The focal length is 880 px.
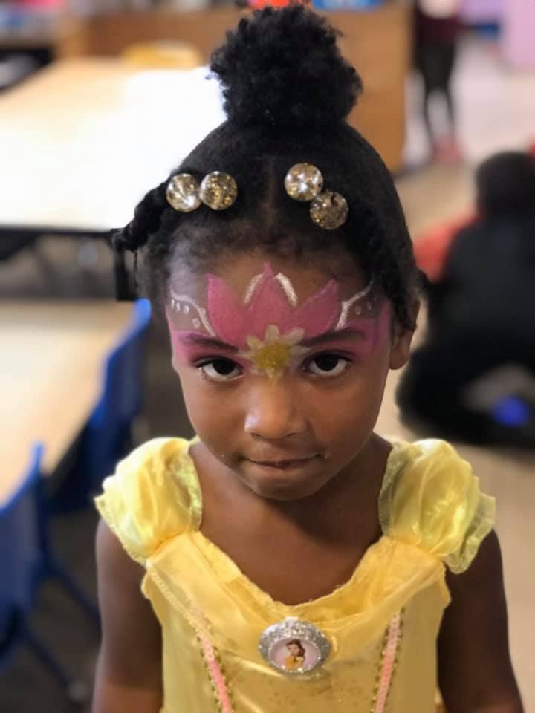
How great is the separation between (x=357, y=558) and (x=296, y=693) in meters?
0.10

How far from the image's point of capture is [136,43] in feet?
12.5

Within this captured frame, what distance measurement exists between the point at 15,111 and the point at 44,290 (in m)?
0.45

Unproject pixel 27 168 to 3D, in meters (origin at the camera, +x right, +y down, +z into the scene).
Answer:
(-0.47, -0.37, 1.74)

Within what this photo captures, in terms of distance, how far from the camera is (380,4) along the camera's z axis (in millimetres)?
2729

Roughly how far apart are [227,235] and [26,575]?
1006mm

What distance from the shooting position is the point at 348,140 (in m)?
0.51

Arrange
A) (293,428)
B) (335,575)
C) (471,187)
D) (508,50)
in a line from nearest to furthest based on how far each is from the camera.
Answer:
(293,428) < (335,575) < (471,187) < (508,50)

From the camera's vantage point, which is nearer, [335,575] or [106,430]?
[335,575]

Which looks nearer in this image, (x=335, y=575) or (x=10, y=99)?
(x=335, y=575)

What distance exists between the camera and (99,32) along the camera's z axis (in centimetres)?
379

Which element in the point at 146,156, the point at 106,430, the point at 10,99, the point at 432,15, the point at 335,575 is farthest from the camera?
the point at 432,15

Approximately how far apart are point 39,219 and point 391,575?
1051 millimetres

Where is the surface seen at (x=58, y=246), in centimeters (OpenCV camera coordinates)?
(-70, -37, 293)

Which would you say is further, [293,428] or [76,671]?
[76,671]

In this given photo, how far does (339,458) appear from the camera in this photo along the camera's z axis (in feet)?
1.76

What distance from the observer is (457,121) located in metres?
3.52

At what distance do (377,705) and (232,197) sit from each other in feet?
1.23

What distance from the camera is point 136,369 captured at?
5.42 feet

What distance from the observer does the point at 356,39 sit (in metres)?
0.73

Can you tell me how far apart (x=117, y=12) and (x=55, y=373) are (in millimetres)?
2626

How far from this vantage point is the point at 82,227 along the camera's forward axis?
123 centimetres

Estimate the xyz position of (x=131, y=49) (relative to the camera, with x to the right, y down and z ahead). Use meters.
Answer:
(-0.54, -1.21, 3.47)
